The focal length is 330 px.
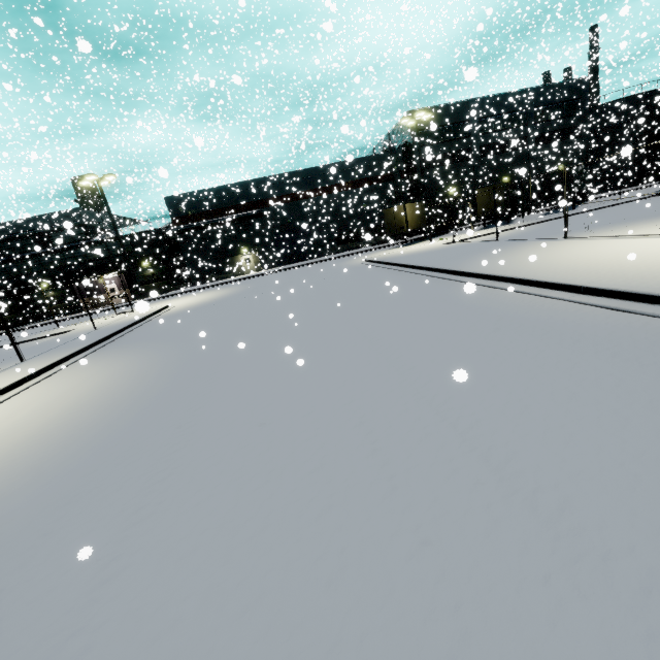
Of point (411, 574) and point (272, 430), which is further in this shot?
point (272, 430)

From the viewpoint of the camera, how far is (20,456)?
5727 mm

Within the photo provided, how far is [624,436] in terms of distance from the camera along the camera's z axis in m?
3.23

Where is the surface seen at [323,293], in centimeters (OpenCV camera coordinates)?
(-32, -176, 1585)

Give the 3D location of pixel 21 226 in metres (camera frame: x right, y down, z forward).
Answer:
(-59.67, -20.02, 63.75)

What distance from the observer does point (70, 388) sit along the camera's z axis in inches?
364

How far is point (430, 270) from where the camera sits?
1480 centimetres

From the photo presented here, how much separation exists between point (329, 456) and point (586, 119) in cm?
6113

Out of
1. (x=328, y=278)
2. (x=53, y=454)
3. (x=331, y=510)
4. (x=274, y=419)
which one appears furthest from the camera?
(x=328, y=278)

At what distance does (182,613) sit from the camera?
2.49 metres

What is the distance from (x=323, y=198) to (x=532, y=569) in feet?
145

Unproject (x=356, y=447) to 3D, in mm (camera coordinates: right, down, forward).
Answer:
(316, 1408, 3969)

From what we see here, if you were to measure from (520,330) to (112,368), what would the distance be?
11.3 meters

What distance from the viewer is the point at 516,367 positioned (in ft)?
16.4

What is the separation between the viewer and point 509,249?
14.9 metres

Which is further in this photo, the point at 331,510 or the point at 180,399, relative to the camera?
the point at 180,399

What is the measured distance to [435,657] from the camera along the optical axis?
1928mm

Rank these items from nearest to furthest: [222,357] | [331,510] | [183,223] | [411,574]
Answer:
[411,574] → [331,510] → [222,357] → [183,223]

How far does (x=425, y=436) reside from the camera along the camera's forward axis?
3.87 metres

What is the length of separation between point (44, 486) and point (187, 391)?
2.74m

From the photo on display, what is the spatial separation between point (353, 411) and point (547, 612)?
2956 mm

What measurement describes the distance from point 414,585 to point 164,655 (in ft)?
5.80
